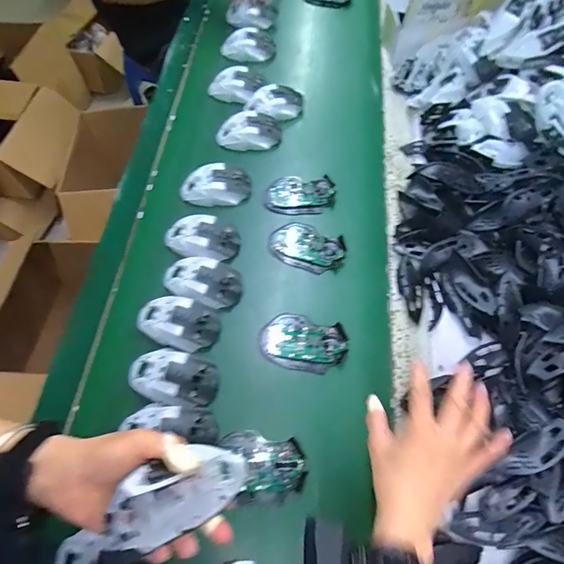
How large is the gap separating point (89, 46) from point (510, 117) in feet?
6.749

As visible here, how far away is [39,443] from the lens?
30.2 centimetres

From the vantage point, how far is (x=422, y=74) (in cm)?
69.0

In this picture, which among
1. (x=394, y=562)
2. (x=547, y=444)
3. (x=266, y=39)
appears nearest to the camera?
(x=394, y=562)

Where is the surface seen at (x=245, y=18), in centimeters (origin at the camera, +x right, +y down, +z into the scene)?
(-8.1, -58.3, 81.9)

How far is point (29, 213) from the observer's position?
54.25 inches

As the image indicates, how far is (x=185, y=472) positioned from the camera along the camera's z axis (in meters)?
0.296

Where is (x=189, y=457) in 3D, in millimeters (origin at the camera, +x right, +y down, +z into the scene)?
(-75, 142, 299)

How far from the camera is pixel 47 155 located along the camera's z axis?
117.6cm

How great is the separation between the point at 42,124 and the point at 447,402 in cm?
131.3

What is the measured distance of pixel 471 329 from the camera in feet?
1.640

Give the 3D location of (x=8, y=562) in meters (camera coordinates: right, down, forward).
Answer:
(-0.346, 0.355, 0.468)

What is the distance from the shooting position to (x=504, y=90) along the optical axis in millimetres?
581

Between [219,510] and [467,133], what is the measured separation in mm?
633

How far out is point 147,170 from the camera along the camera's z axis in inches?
25.52

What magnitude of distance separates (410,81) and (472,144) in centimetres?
19.5

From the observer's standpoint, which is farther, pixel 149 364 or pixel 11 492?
pixel 149 364

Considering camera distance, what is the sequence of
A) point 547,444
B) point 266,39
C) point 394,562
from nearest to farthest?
point 394,562 < point 547,444 < point 266,39

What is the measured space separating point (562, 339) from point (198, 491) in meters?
0.444

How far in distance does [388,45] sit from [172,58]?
46.4cm

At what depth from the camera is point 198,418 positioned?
17.67 inches

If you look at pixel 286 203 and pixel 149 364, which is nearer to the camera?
pixel 149 364

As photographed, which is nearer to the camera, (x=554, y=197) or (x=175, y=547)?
(x=175, y=547)
